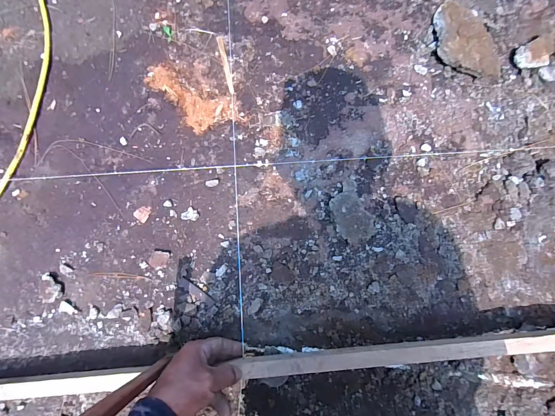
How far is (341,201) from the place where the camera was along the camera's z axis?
499 mm

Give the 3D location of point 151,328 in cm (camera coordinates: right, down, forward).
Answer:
(-19.3, 18.6, 48.2)

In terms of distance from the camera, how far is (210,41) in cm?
57.7

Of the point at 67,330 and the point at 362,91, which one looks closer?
the point at 67,330

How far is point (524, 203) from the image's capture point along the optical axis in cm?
50.6

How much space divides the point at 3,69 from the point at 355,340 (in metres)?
0.77

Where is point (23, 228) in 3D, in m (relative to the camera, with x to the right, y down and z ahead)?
(-0.411, 0.033, 0.509)

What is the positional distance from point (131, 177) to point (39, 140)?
0.566 feet

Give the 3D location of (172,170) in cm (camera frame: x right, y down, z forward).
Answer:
(-17.4, -6.3, 52.4)

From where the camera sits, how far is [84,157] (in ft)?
1.74

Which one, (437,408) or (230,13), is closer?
(437,408)

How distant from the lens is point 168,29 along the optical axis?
0.57 m

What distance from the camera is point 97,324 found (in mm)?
483

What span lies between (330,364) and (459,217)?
1.015 feet

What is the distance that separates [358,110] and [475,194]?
0.24 meters

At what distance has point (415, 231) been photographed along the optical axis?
507 millimetres

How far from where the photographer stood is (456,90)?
54.0cm

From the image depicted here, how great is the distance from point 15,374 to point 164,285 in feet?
0.80

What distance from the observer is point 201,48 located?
57.4cm

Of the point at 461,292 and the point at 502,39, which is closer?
the point at 461,292
